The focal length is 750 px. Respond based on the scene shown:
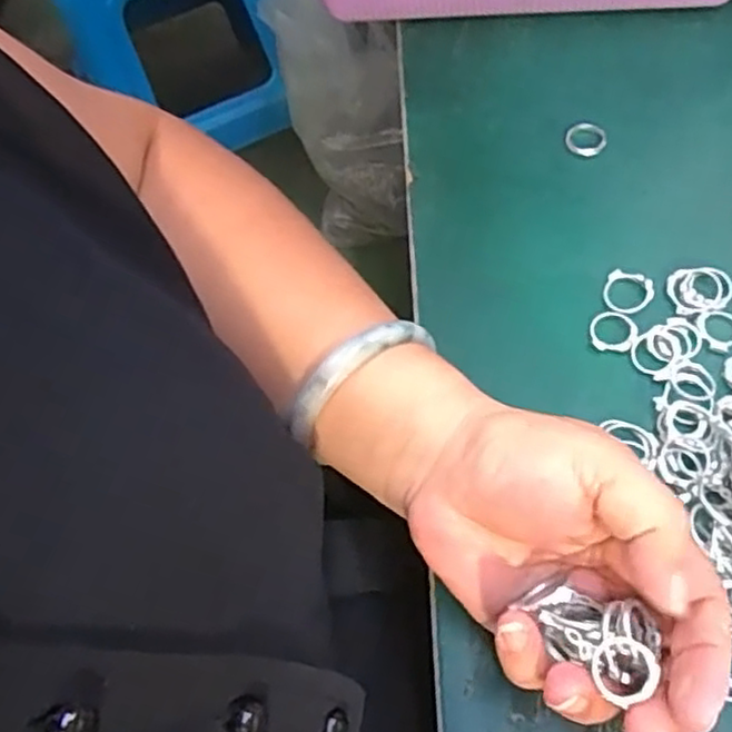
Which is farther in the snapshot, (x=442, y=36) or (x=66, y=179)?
(x=442, y=36)

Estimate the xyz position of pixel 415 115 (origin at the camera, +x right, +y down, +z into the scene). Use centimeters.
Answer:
(2.8, -13.9, 40.8)

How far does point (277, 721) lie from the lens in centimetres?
19.7

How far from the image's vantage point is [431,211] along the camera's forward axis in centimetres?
38.0

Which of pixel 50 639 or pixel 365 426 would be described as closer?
pixel 50 639

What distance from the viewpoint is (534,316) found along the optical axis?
0.343 meters

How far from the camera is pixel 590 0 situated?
0.413 m

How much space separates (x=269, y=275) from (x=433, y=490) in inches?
4.27

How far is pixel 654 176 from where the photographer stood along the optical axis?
37.3 cm

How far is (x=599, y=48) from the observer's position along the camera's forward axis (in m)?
0.425

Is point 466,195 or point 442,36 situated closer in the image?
point 466,195

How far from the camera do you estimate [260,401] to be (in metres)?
0.256

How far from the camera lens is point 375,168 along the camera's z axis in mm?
1119

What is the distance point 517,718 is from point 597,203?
0.783 feet

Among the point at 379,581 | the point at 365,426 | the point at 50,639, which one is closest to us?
the point at 50,639

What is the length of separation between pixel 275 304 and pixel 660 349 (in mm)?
167

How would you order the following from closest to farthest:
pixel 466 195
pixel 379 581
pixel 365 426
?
pixel 365 426
pixel 379 581
pixel 466 195

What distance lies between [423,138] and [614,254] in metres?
0.124

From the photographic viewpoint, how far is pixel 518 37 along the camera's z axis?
43.3 centimetres

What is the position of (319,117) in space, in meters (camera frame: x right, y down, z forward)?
(-0.065, -0.361, 1.083)

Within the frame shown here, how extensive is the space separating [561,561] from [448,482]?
49 mm

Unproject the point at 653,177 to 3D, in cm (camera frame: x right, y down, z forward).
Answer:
(14.9, -9.8, 37.3)

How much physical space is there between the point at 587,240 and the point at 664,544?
182 millimetres
